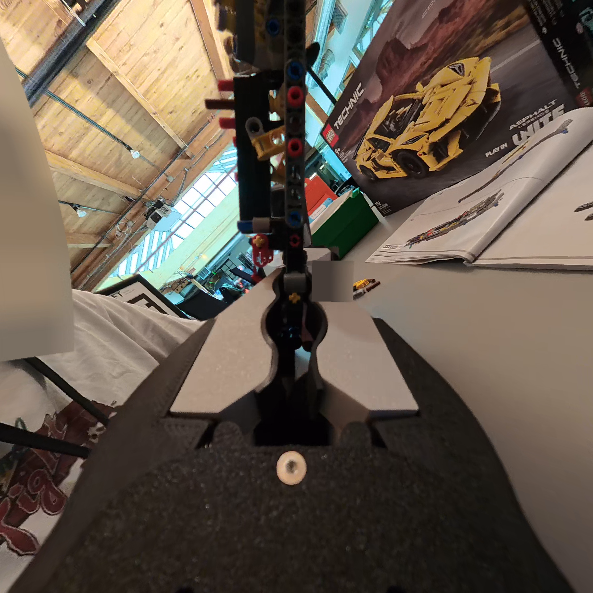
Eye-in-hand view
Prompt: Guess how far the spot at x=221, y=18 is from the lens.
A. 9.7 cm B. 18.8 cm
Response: A. 9.7 cm

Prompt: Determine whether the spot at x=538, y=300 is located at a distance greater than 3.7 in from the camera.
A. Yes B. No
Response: A. Yes

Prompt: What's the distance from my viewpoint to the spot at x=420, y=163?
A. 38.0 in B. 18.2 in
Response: B. 18.2 in

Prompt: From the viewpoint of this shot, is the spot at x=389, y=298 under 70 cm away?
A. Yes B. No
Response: A. Yes

